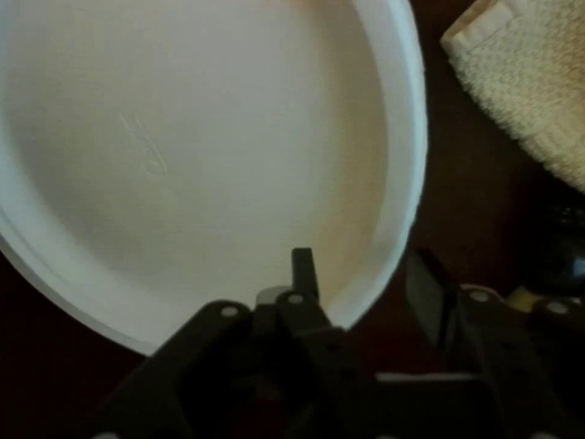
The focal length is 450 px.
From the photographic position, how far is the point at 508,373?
89 millimetres

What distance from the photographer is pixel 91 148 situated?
242 millimetres

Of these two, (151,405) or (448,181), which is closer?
(151,405)

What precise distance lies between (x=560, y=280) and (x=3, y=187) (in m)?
0.31

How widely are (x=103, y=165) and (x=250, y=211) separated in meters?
0.09

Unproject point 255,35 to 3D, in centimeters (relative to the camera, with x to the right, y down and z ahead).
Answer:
(-1.7, -8.5, 20.6)

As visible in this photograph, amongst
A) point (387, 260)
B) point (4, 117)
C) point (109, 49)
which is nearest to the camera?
point (387, 260)

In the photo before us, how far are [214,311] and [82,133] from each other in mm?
170

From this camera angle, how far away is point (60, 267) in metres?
0.27

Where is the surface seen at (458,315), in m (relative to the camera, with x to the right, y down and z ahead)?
(0.045, 0.026, 0.121)

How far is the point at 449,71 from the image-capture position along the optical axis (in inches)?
8.44

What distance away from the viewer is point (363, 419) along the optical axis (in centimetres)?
7.4

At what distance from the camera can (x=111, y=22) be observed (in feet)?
0.70

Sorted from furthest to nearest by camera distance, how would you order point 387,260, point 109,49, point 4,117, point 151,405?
point 4,117, point 109,49, point 387,260, point 151,405

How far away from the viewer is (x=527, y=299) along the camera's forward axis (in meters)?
0.25

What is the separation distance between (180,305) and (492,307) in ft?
0.62

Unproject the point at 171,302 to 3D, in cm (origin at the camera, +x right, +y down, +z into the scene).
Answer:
(-7.3, 5.0, 26.7)

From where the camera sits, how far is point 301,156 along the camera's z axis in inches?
8.77

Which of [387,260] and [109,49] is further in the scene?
[109,49]

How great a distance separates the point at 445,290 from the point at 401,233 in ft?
0.19

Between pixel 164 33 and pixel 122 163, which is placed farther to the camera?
pixel 122 163

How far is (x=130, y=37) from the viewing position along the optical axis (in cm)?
21.5

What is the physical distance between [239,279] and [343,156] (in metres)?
0.09
